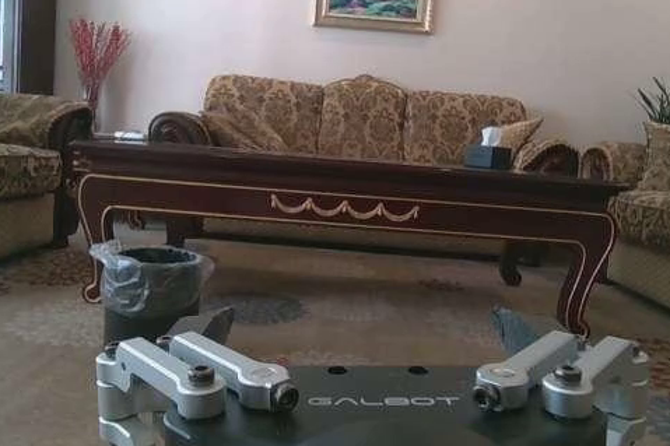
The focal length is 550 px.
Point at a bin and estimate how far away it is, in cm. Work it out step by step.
Pixel: (150, 285)
Endpoints: (101, 293), (207, 279)
Apparent size = √((207 − 101)² + (293 − 279)²) = 107 px
Physical size ≈ 23.1 cm
Distance = focal length × physical size ÷ apparent size = 550 × 23.1 ÷ 107 = 118.7 cm
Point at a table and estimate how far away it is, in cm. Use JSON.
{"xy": [344, 204], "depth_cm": 168.7}
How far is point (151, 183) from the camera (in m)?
1.69
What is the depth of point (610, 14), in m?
3.65
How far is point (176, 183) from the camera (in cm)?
168.9
